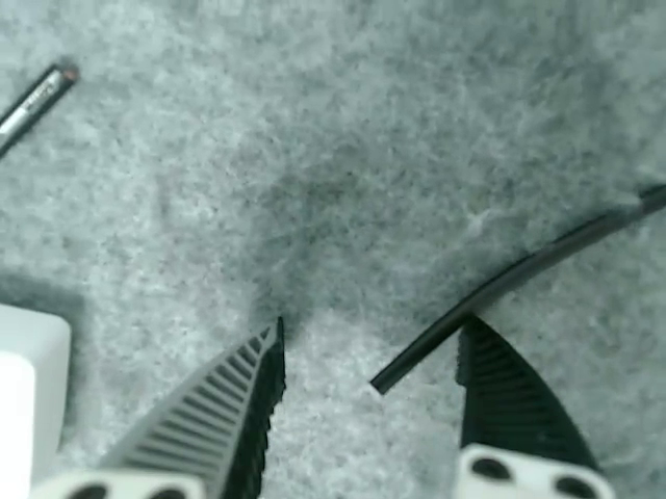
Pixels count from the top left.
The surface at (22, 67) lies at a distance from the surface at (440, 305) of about 0.107 metres.
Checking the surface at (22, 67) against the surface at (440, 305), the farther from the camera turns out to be the surface at (440, 305).
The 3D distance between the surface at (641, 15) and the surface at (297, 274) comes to 0.093 metres.
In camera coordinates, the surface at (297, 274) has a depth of 0.114 metres.
